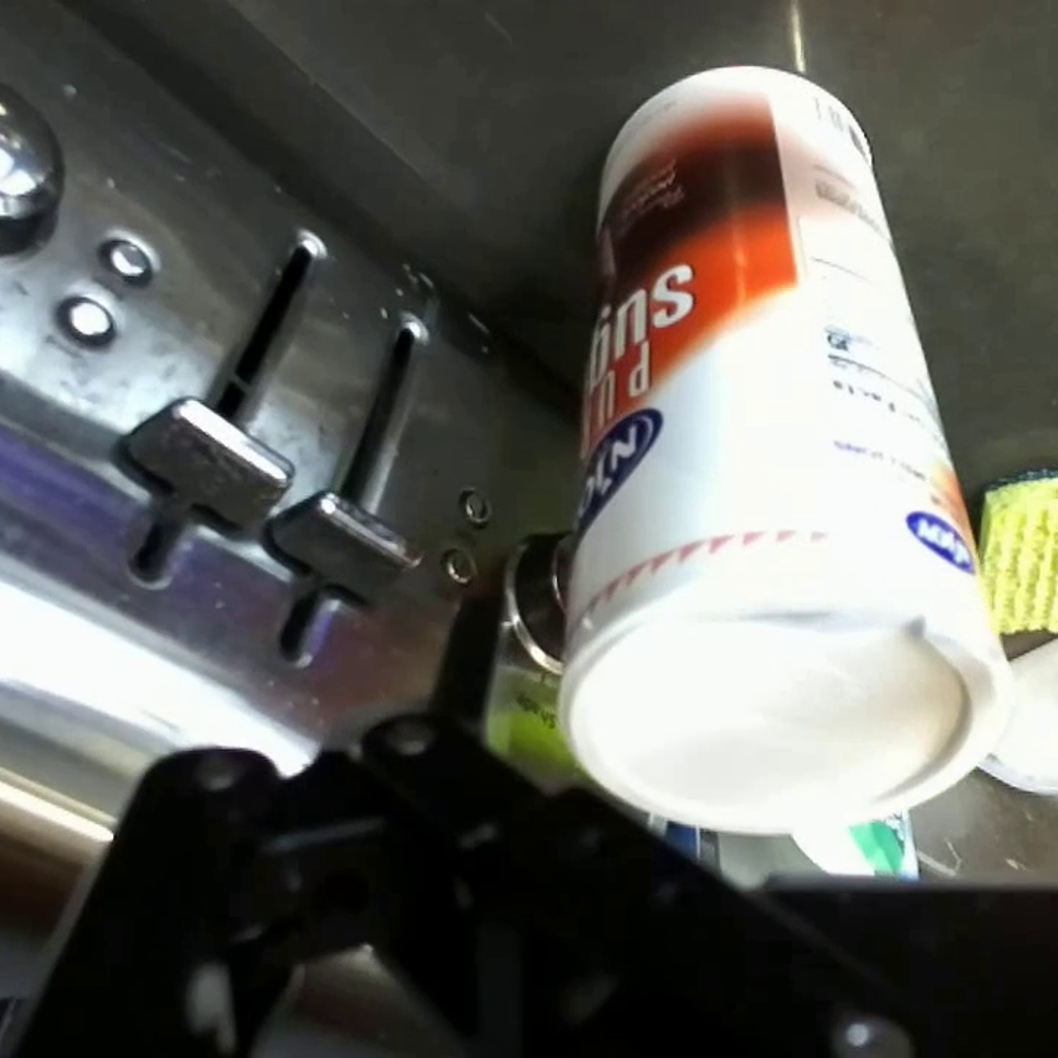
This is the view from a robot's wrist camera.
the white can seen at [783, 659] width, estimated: 71 mm.
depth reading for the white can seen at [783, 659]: 175 mm.
